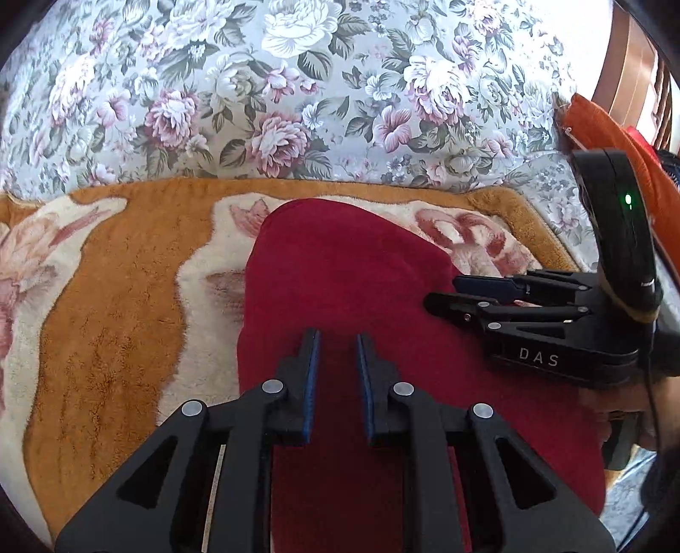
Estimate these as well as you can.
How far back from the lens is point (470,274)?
0.236 m
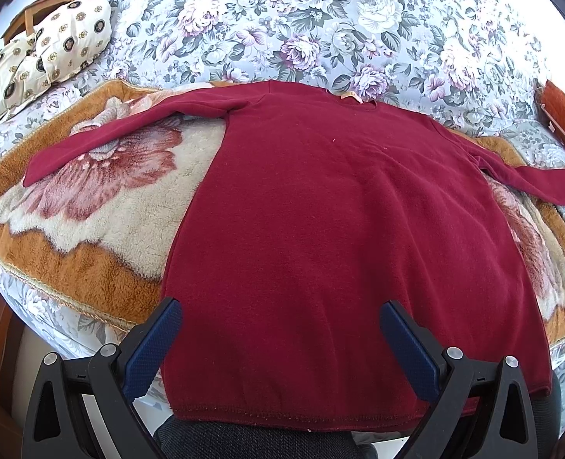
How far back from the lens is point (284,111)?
0.304 m
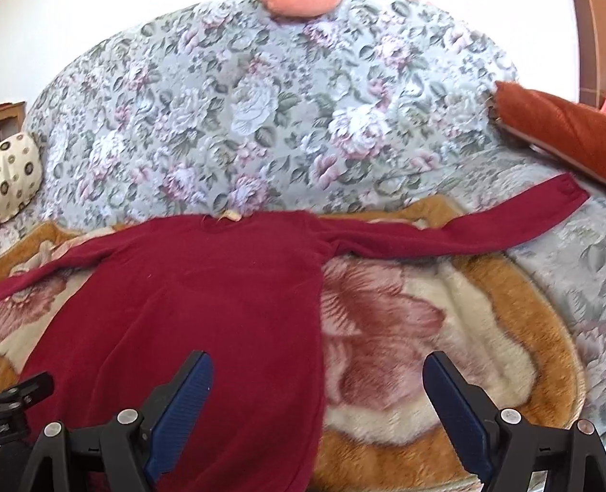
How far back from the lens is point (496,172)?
0.433 m
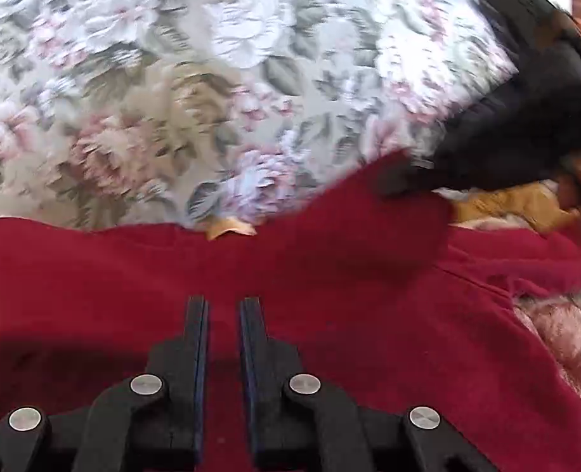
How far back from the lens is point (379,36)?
0.436 m
